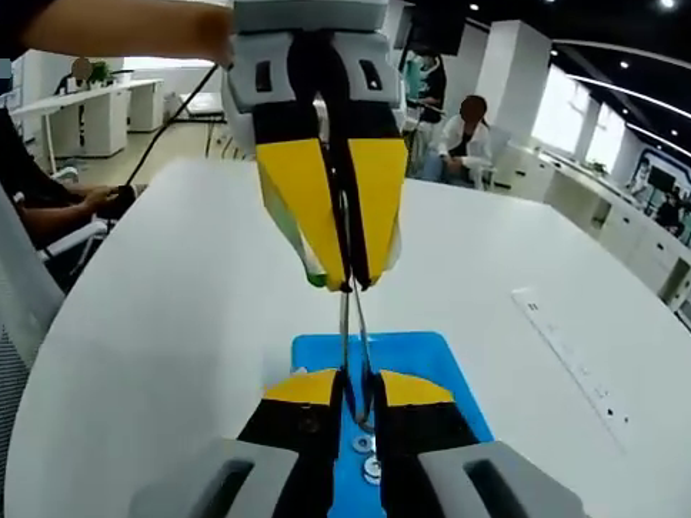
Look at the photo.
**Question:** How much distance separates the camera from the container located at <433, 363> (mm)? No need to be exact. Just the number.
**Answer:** 234

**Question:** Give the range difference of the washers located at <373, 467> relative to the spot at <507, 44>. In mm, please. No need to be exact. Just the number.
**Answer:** -2596

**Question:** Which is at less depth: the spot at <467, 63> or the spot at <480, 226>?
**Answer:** spot at <480, 226>

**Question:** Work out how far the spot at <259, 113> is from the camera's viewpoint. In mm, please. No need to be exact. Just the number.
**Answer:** 98

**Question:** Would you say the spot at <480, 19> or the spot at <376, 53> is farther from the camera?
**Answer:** spot at <480, 19>

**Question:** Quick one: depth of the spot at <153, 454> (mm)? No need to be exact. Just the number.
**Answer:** 148

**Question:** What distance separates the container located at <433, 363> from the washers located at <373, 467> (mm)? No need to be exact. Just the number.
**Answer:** 100

